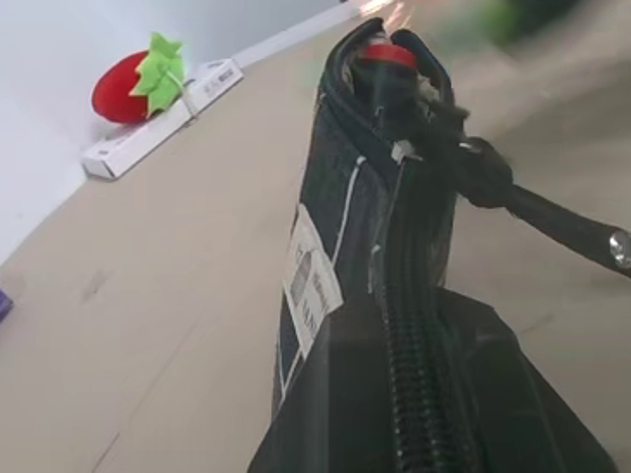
> Of point (362, 441) and point (457, 118), which is a longer way from the camera? Reply in plain English.
Probably point (457, 118).
> What is the distance between the camera and point (407, 472)? Answer in meters. A rough figure will do. Reply in plain English.
Around 0.06 meters.
> Which is at a greater distance from the camera, point (158, 63) or point (64, 465)? Reply in plain English.
It would be point (158, 63).
> How far off is point (438, 389) from whoever took this picture? Answer in meters. A rough figure will do. Reply in plain English.
I'd estimate 0.07 meters.
> How far away does point (462, 380) sit from the point where this was shot? Answer in meters. A rough figure will do. Reply in plain English.
About 0.07 meters.
